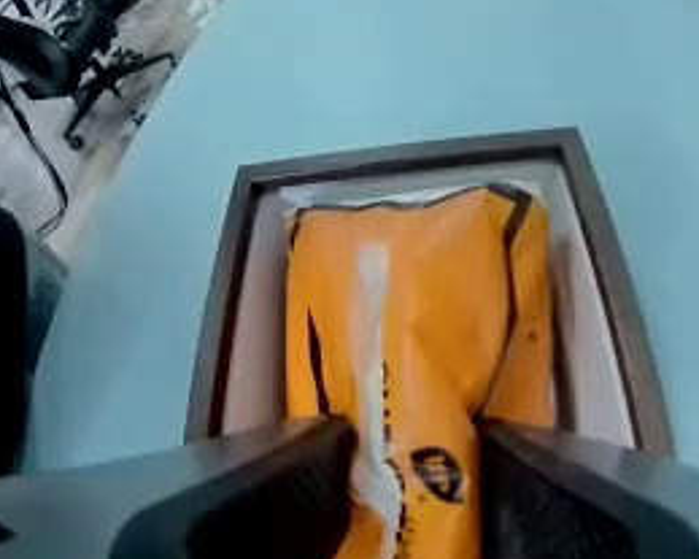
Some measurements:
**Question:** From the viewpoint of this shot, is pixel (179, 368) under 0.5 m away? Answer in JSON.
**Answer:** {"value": true}

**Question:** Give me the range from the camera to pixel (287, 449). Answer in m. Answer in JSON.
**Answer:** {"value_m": 0.095}

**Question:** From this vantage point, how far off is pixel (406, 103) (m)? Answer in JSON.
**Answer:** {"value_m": 0.277}

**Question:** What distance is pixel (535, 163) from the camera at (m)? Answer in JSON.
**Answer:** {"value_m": 0.130}

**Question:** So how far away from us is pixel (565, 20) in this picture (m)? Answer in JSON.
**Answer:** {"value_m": 0.282}

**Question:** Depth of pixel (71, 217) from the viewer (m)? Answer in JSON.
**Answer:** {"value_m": 1.415}

